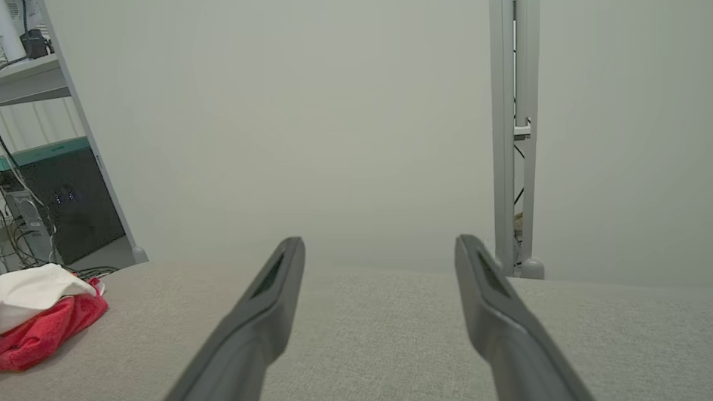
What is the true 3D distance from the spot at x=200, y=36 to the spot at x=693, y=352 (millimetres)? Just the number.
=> 857
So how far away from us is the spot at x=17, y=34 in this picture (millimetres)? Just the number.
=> 1053
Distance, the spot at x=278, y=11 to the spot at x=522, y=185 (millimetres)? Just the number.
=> 524
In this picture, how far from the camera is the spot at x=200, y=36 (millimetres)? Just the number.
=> 743
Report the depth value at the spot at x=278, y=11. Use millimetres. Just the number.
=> 670
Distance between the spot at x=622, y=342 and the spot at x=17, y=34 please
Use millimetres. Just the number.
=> 1505
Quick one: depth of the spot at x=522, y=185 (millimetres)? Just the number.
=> 629
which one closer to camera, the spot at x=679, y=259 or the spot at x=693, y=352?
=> spot at x=693, y=352
